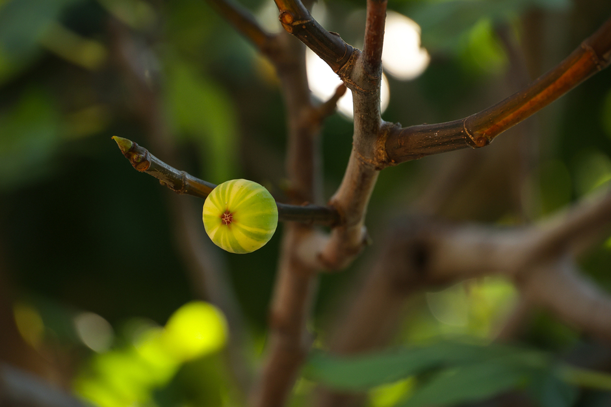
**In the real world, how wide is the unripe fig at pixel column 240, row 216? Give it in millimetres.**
28 millimetres, roughly.

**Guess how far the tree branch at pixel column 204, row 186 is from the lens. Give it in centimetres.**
Around 27.4 centimetres.

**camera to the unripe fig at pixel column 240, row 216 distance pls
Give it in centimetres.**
Close to 26.9 centimetres.

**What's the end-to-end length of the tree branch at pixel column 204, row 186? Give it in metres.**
I'd guess 0.086 metres.

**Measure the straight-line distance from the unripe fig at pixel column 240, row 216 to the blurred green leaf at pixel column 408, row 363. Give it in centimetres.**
Estimated: 22.7 centimetres.

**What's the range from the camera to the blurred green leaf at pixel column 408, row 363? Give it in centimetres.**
Estimated at 45.7 centimetres.

